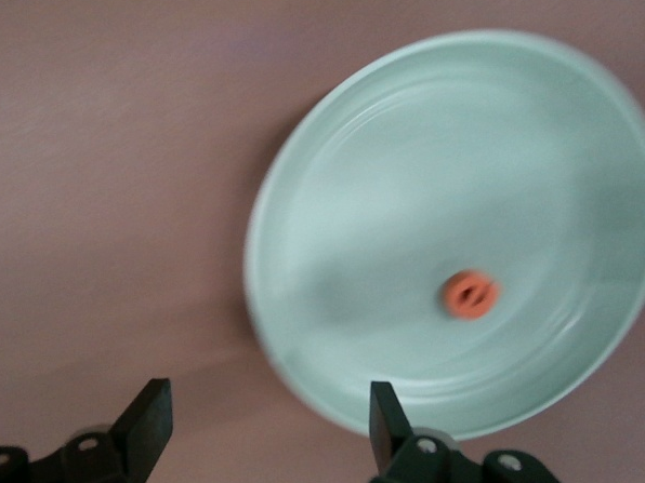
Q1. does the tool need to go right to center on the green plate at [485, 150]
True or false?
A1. True

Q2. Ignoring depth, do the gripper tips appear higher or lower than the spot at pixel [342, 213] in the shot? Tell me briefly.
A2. The gripper tips are lower in the shot.

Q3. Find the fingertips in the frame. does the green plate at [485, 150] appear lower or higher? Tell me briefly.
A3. The green plate at [485, 150] is higher in the frame.

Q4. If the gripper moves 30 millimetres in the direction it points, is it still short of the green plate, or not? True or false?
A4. True

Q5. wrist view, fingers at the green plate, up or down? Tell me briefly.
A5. Needs to go up.

